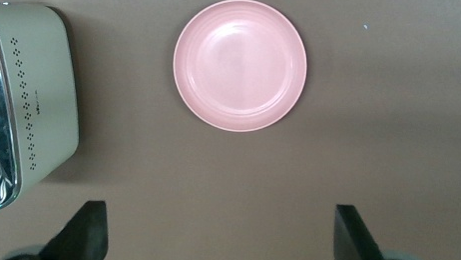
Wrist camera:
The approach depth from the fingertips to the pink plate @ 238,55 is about 0.430 metres.
